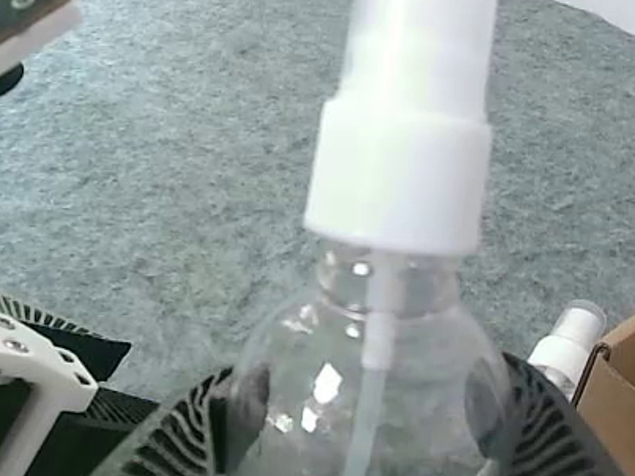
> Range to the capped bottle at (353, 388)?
roughly 4.2 inches
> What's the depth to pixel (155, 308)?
roughly 13.9 inches
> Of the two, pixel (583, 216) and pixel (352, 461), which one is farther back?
pixel (583, 216)
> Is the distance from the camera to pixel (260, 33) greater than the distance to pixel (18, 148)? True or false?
true
